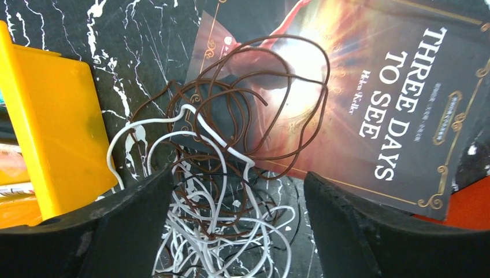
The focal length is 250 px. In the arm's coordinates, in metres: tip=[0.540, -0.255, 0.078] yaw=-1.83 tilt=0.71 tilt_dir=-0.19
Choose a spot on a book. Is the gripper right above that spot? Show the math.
Book: pixel (407, 48)
Going straight down, the gripper lands at: (239, 158)
Gap right in the picture ≈ 0.117 m
Gap up in the picture ≈ 0.078 m
Picture right, in the arm's axes = (cos(yaw), sin(yaw)) = (cos(-1.83), sin(-1.83)) = (-0.256, -0.967)
Picture up, in the arm's axes = (-sin(yaw), cos(yaw)) = (0.967, -0.256)
Move = gap right × picture right + gap up × picture up = 0.117 × (-0.256, -0.967) + 0.078 × (0.967, -0.256) = (0.045, -0.133) m
Goal = tip + move = (0.540, -0.255) + (0.045, -0.133) = (0.585, -0.388) m
Length of the move = √(0.045² + (-0.133)²) = 0.140 m
Lined up (within 0.02 m)? 0.140 ≥ 0.02, so no
